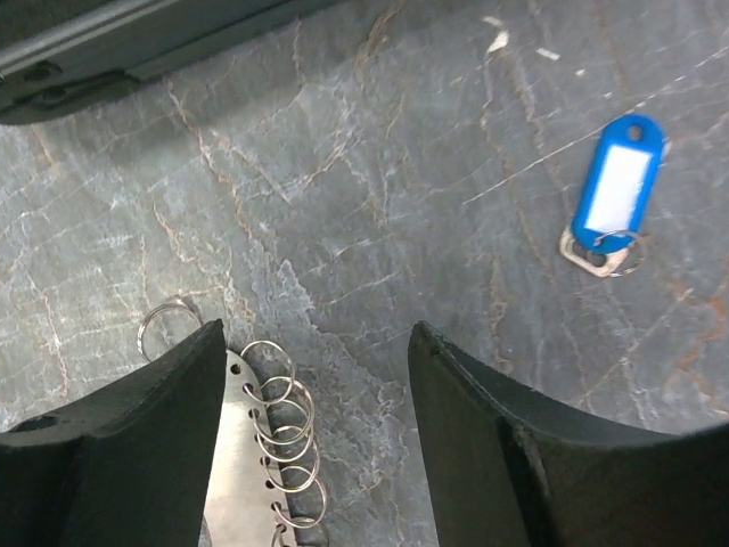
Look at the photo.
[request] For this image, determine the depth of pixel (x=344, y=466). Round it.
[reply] 19cm
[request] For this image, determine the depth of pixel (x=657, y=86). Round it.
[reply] 18cm
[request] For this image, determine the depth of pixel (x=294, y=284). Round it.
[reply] 18cm
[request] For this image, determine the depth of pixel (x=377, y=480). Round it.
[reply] 19cm
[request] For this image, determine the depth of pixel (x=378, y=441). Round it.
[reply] 19cm
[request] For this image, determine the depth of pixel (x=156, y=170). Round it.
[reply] 16cm
